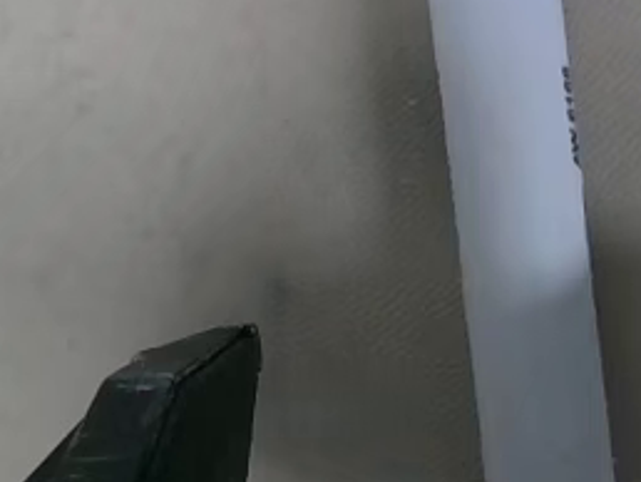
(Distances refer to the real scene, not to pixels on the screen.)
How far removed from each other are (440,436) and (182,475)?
0.04 meters

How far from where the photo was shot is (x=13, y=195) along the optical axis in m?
0.12

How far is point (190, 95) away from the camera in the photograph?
0.370 feet

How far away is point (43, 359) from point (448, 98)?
5.5 cm

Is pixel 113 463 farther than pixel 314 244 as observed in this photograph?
No

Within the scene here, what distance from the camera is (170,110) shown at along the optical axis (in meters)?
0.11

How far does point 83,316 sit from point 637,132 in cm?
6.5

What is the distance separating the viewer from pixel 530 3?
95mm

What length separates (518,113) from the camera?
0.10 metres

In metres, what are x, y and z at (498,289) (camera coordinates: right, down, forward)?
(0.018, 0.005, 0.096)

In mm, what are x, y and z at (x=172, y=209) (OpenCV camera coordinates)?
(-16, -3, 113)

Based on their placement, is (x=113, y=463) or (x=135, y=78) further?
(x=135, y=78)

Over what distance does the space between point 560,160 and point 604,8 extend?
0.070 ft

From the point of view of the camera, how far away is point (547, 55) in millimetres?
96

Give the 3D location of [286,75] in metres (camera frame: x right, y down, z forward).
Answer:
(-0.004, -0.018, 0.111)

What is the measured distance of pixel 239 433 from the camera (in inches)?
3.67

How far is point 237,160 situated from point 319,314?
0.77 inches

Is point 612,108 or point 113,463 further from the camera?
point 612,108

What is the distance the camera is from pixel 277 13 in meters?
0.11

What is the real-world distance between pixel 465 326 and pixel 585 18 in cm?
3.6

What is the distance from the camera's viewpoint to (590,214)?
106mm
